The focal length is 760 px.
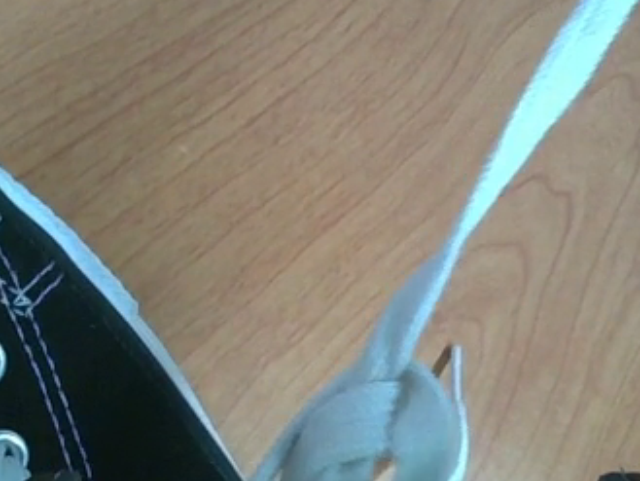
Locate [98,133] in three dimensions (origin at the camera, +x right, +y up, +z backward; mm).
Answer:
(-52, 25, -180)

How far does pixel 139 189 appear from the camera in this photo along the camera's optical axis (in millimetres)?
181

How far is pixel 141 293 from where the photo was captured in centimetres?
17.5

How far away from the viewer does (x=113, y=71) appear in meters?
0.186

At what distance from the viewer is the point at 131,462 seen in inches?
5.49

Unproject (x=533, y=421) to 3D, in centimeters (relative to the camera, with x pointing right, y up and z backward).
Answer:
(6.1, -5.1, -21.5)

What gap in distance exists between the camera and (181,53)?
0.195m

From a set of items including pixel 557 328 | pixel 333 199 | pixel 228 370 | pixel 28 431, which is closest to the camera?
pixel 28 431

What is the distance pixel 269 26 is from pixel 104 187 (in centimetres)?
6.6

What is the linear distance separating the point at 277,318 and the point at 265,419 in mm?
25

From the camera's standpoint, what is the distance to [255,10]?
208 mm

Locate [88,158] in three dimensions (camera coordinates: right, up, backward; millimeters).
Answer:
(-54, 19, -178)

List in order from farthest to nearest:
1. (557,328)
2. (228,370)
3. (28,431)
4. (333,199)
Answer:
(557,328) → (333,199) → (228,370) → (28,431)

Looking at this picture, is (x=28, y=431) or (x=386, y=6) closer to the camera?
(x=28, y=431)

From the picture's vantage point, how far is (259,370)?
18.3cm

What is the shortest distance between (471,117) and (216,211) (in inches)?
3.52

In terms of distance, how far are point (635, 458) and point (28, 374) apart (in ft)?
0.591

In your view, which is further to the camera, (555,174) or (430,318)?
(555,174)

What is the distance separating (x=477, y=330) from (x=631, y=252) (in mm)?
71

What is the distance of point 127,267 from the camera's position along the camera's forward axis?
0.575 feet

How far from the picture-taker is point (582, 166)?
9.78 inches

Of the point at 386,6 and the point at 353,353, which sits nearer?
the point at 353,353

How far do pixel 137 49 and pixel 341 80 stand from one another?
0.057 metres
